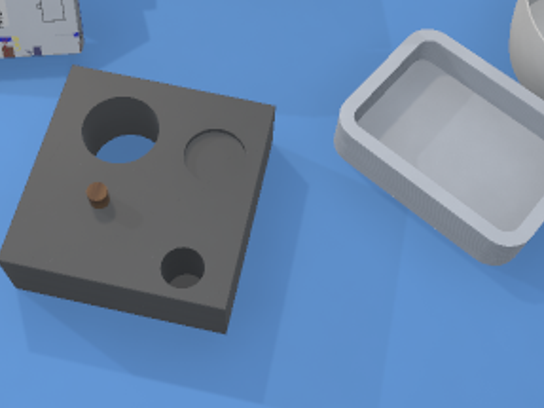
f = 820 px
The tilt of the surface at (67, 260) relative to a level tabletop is 0°.
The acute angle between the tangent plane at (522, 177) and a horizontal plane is 0°.
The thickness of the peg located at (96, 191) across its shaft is 1.1 cm.
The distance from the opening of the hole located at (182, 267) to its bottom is 4.3 cm.
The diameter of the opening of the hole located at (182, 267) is 2.4 cm.
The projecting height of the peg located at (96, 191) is 1.1 cm.
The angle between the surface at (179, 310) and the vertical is 0°.
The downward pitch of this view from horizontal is 65°.
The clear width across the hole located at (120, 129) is 4.5 cm.
